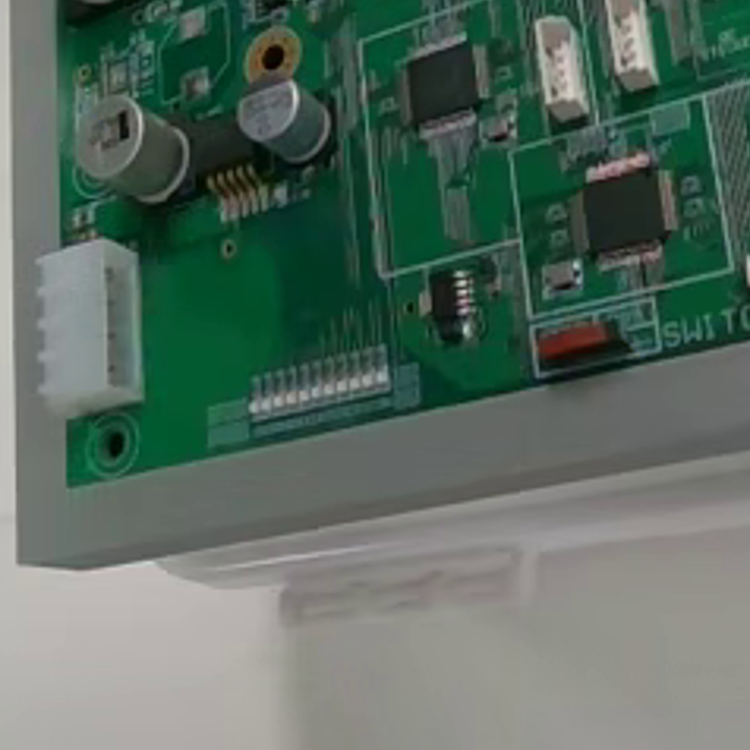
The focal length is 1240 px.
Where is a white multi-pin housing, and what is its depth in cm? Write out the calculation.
Position in the image: (89, 310)
Endpoints: (87, 244), (93, 411)
Apparent span = sqrt((93 - 87)^2 + (411 - 244)^2) = 167 px
Actual span: about 2.4 cm
Distance = focal length * actual span / apparent span = 1240 * 2.4 / 167 = 17.8 cm
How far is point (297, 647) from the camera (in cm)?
34.4
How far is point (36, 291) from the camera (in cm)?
18.9
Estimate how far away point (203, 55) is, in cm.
18.5
